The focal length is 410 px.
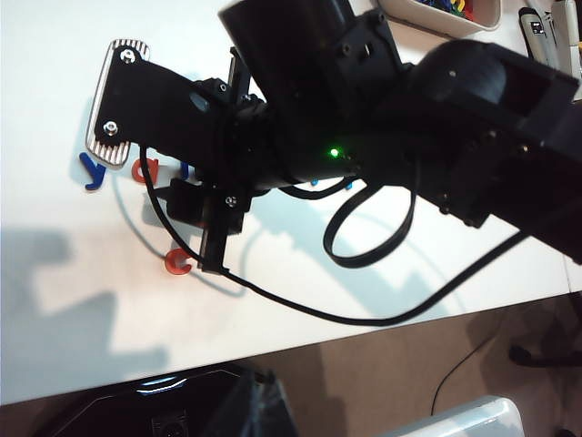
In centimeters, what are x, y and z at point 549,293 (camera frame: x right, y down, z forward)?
(34.4, 10.2, 57.0)

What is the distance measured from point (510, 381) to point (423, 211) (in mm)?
1397

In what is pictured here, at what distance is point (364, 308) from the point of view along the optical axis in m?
0.44

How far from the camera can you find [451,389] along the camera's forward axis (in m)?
1.44

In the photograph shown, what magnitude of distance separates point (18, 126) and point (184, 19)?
18.4cm

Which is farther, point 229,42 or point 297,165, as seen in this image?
point 229,42

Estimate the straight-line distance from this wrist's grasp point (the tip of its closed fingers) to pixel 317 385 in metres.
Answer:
1.23

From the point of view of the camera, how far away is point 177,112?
24.2 cm

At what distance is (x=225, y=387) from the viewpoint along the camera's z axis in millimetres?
972

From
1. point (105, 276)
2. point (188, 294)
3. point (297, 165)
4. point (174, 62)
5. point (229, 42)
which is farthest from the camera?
point (229, 42)

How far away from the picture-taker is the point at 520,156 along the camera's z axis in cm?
15.3

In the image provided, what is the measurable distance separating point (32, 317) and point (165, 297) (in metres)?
0.10

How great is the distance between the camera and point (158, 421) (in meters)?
0.90

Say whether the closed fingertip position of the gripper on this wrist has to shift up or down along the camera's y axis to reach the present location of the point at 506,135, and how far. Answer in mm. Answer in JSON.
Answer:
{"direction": "up", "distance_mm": 69}

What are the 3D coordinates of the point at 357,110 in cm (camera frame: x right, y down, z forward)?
(2.7, -5.0, 18.9)

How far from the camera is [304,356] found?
1234 millimetres

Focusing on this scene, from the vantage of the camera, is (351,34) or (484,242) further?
(484,242)

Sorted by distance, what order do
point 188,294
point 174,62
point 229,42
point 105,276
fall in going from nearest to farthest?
point 105,276
point 188,294
point 174,62
point 229,42

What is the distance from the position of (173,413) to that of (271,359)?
338 millimetres

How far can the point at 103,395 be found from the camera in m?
0.87

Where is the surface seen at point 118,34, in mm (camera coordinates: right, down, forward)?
(-166, -171, 383)

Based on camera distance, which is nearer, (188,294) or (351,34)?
(351,34)

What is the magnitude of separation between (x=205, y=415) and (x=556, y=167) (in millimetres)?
969

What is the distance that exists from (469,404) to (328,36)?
52.6 centimetres

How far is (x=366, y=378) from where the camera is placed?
1309 mm

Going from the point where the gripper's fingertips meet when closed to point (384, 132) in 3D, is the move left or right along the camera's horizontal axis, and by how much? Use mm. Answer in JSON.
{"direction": "right", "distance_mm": 46}

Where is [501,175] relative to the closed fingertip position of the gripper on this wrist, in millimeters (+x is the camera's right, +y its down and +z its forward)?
(89, -55, 68)
